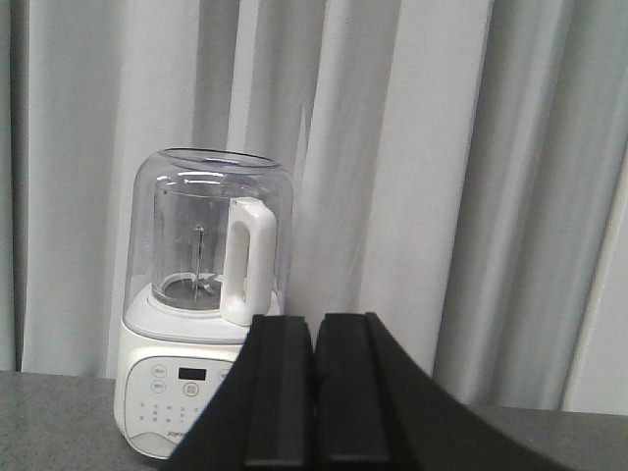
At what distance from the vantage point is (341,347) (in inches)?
3.81

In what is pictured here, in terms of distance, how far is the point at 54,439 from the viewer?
60.6cm

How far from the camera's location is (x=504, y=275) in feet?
2.507

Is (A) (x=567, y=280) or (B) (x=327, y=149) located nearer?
(B) (x=327, y=149)

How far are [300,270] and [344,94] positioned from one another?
0.868 ft

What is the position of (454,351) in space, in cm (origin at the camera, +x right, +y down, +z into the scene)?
(22.6, 21.4, 78.8)

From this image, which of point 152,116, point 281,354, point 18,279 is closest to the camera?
point 281,354

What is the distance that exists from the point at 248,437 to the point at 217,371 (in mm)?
503

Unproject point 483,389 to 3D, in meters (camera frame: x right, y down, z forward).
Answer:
(0.277, 0.280, 0.806)

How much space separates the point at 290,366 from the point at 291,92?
25.67 inches

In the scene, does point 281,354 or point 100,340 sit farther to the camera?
point 100,340

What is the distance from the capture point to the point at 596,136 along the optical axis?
0.735 meters

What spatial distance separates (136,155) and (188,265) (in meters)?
0.178

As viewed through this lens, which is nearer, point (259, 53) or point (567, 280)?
point (259, 53)

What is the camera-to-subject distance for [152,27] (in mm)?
641

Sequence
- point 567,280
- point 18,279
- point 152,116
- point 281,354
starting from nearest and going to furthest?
point 281,354, point 152,116, point 18,279, point 567,280

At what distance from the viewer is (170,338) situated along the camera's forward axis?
0.548 meters

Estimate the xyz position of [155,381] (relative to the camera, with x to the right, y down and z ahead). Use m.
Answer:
(-0.177, 0.181, 0.545)

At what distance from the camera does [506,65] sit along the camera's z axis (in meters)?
0.713

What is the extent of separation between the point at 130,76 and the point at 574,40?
0.637 m

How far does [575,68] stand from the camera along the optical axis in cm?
72.6

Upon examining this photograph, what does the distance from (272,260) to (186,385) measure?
167mm

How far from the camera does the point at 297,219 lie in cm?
71.3
